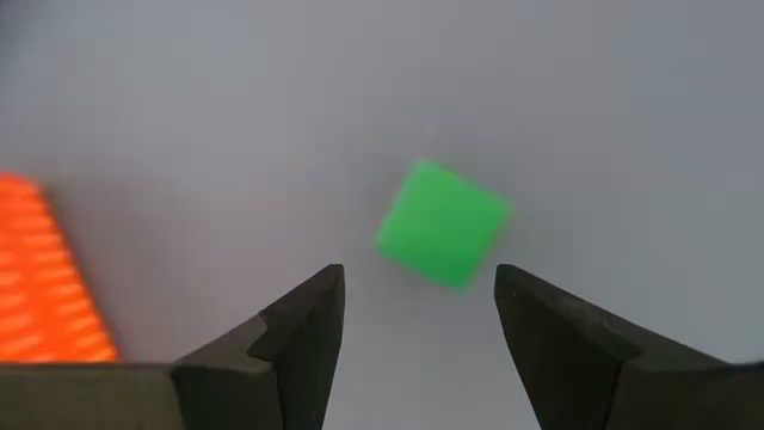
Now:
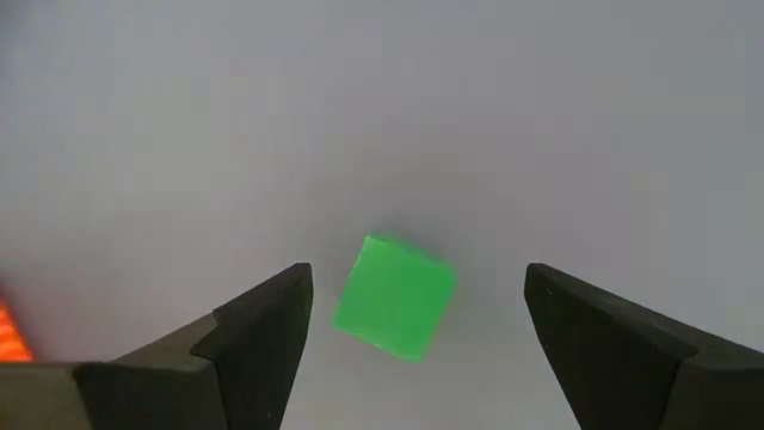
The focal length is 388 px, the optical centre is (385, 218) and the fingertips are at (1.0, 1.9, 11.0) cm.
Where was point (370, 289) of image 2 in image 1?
[416, 216]
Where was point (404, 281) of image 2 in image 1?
[449, 210]
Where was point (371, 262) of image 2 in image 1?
[419, 189]
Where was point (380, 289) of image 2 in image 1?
[425, 217]
